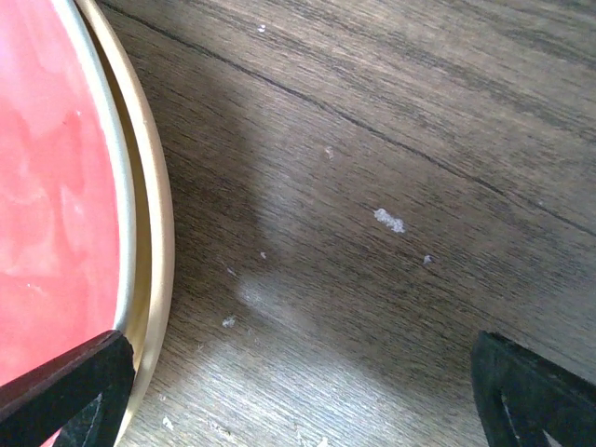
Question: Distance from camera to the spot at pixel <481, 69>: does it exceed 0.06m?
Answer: Yes

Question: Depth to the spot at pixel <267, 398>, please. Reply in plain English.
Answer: Maybe 0.118m.

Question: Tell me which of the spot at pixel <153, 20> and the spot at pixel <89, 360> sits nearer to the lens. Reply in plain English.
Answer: Should be the spot at pixel <89, 360>.

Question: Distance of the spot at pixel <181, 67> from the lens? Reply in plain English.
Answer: It's roughly 0.112m from the lens.

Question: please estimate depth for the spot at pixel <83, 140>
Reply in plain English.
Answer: Somewhere near 0.110m.

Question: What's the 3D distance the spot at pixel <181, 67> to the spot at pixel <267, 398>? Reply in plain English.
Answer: About 0.109m.

